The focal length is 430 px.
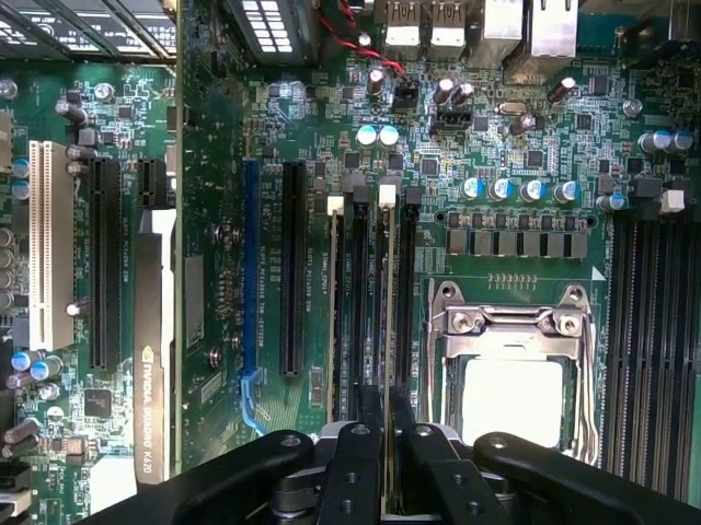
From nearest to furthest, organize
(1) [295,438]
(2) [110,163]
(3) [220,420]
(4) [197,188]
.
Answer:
1. (1) [295,438]
2. (4) [197,188]
3. (3) [220,420]
4. (2) [110,163]

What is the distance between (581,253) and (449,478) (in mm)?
134

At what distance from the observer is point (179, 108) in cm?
11.5

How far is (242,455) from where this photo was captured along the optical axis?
94 millimetres

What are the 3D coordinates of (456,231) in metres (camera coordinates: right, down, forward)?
(0.045, -0.015, 0.182)

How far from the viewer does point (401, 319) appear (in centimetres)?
18.6

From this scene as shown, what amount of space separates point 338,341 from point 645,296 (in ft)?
0.444

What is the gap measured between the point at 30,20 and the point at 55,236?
0.080 metres

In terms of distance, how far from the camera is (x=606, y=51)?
18.2 cm

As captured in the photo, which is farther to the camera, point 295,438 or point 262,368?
point 262,368

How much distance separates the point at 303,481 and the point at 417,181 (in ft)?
0.429

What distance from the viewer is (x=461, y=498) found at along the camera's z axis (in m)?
0.076

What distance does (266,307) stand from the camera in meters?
0.188

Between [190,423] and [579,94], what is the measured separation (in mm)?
199

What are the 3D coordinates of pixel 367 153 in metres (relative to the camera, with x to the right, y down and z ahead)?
(0.008, -0.049, 0.186)

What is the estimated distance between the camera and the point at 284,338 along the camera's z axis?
185 mm

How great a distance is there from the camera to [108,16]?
0.152 metres

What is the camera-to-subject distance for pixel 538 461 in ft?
0.310

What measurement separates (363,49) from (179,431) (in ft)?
0.491

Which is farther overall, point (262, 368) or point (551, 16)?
point (262, 368)

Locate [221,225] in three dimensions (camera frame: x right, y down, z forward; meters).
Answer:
(-0.043, -0.014, 0.144)

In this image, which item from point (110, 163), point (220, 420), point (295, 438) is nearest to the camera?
point (295, 438)

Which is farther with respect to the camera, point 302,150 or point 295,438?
point 302,150
